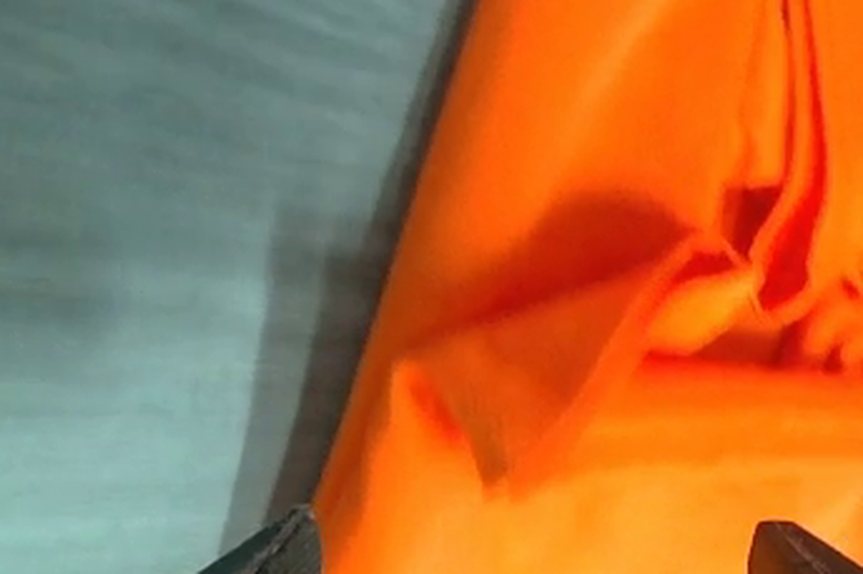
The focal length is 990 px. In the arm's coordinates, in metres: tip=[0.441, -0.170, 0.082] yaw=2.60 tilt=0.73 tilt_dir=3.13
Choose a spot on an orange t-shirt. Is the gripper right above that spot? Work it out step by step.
Orange t-shirt: pixel (799, 63)
Spot straight below the gripper: (385, 400)
Error right in the picture ≈ 0.105 m
Error up in the picture ≈ 0.048 m
Picture right, in the arm's axes = (cos(yaw), sin(yaw)) = (cos(2.60), sin(2.60)) = (-0.857, 0.516)
Picture up, in the arm's axes = (-sin(yaw), cos(yaw)) = (-0.516, -0.857)
Move = error right · picture right + error up · picture up = 0.105 · (-0.857, 0.516) + 0.048 · (-0.516, -0.857) = (-0.115, 0.013) m
Goal = tip + move = (0.441, -0.170) + (-0.115, 0.013) = (0.326, -0.157) m
Length of the move = √((-0.115)² + 0.013²) = 0.116 m
Lined up (within 0.02 m)? 0.116 ≥ 0.02, so no
